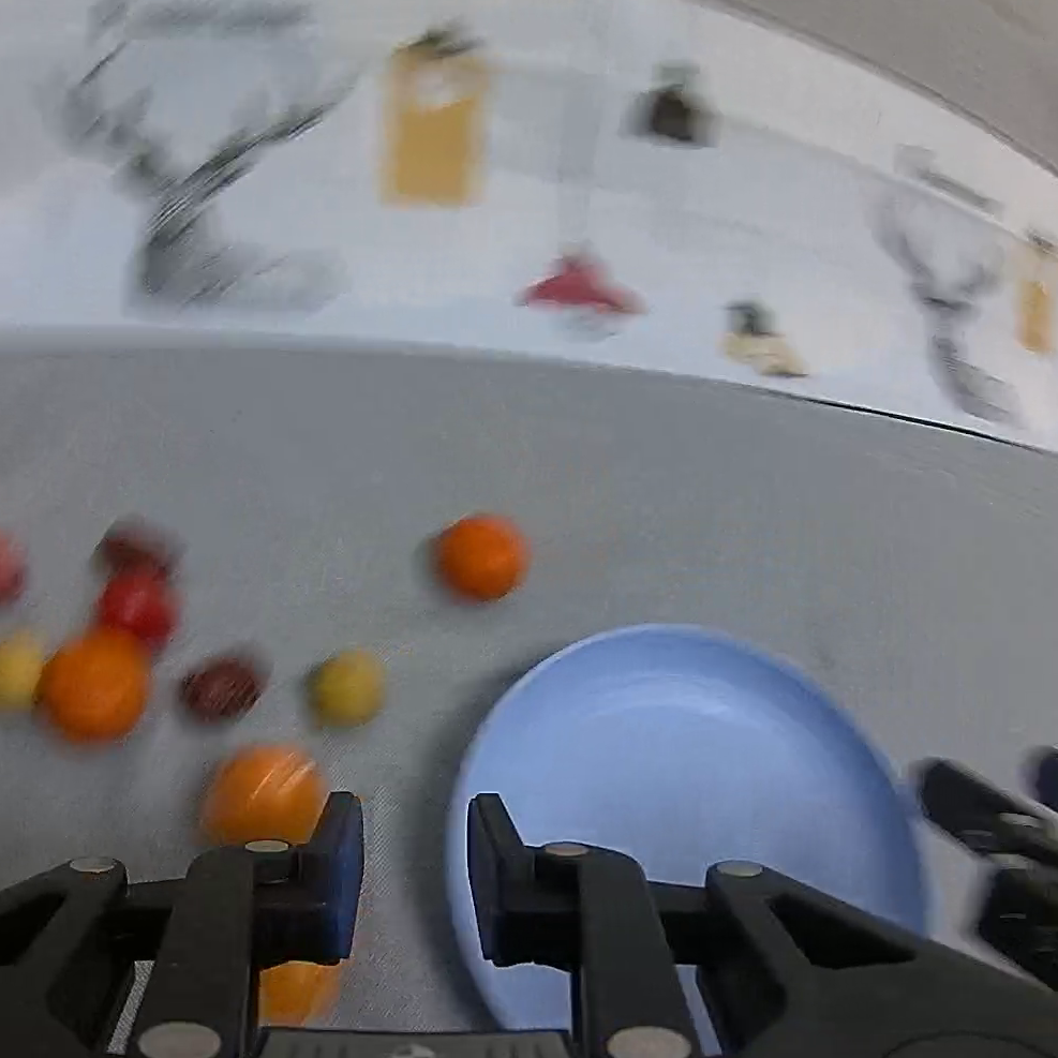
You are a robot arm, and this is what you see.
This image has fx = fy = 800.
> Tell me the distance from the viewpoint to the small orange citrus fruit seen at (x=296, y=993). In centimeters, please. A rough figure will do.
The small orange citrus fruit seen at (x=296, y=993) sits about 21 cm away.
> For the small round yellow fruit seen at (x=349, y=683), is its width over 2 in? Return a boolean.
False
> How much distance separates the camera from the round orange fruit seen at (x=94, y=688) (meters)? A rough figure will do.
I'd say 0.25 m.
